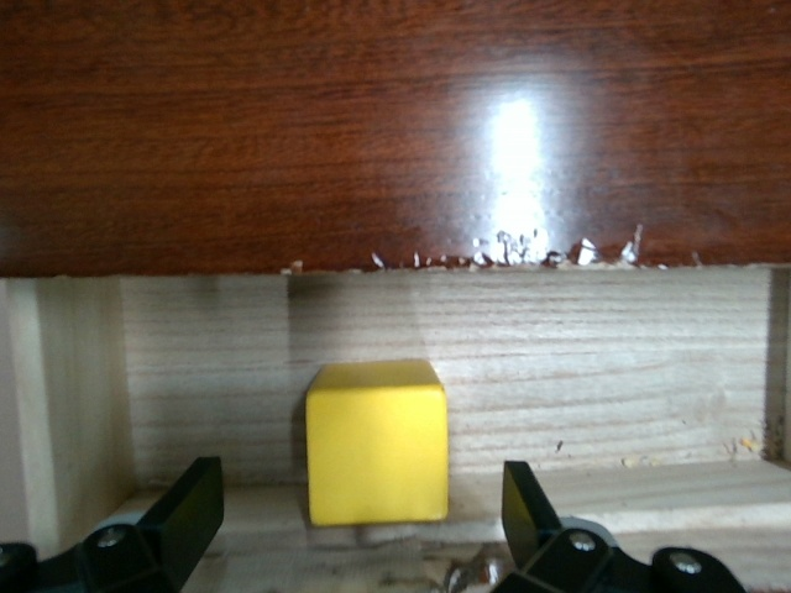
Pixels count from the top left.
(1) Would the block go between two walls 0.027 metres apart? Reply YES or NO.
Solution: NO
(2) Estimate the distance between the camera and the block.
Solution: I'd estimate 0.168 metres.
